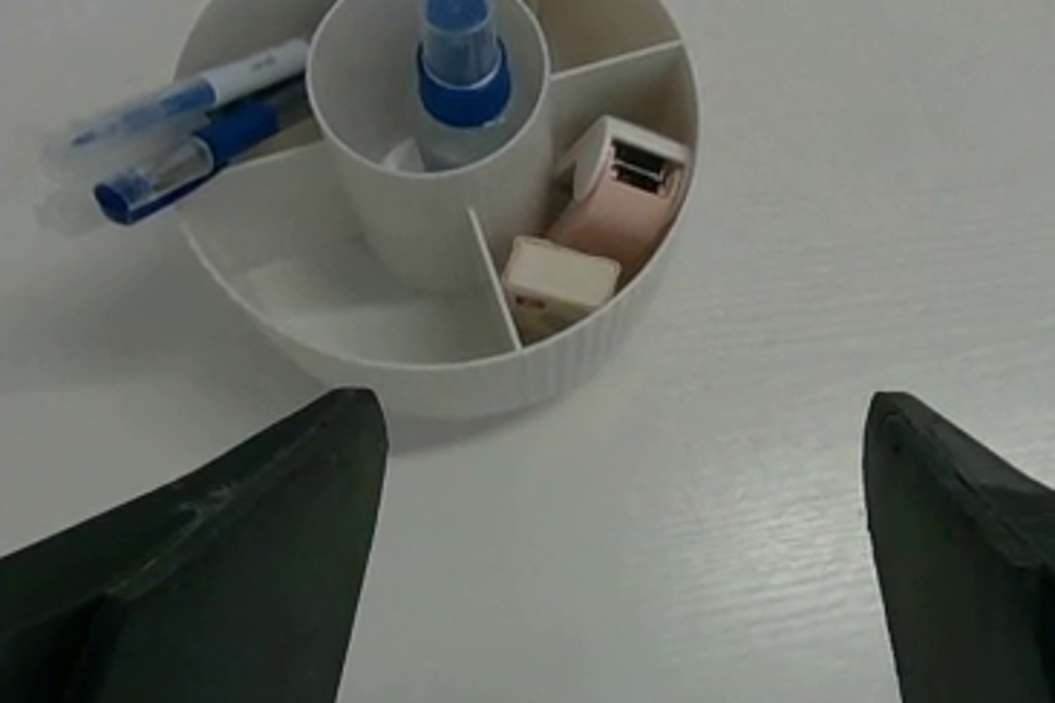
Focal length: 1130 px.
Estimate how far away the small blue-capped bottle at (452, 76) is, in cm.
26.7
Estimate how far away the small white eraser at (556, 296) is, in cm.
30.9
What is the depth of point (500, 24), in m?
0.300
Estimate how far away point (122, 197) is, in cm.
25.7
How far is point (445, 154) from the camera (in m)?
0.295
